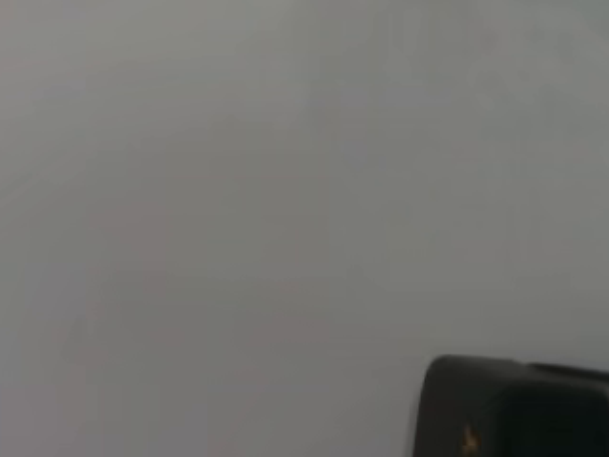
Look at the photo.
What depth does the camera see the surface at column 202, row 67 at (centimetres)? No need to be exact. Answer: 29 cm from the camera.
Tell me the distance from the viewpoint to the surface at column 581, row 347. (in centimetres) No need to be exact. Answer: Somewhere near 25 cm.
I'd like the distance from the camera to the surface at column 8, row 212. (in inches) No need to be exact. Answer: 12 in.
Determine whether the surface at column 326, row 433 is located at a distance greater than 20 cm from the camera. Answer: yep
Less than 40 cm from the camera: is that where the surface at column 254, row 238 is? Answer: yep
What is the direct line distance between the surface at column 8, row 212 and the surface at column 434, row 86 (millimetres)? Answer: Approximately 119 mm.
